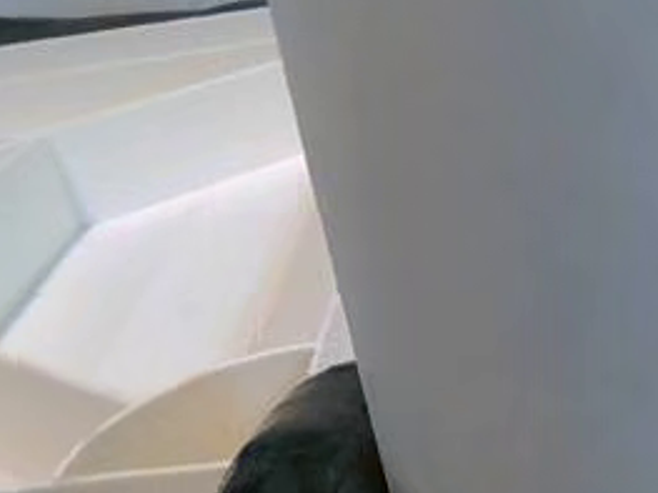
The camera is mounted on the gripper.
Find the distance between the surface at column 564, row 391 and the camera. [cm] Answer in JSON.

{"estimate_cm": 6.2}

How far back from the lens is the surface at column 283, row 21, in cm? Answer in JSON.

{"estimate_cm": 6.4}

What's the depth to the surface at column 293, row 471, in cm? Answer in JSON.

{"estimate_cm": 7.2}

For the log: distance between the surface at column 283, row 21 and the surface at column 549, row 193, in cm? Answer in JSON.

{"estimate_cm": 2.0}

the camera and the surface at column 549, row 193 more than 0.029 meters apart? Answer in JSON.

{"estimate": true}

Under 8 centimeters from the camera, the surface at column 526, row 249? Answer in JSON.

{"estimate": true}

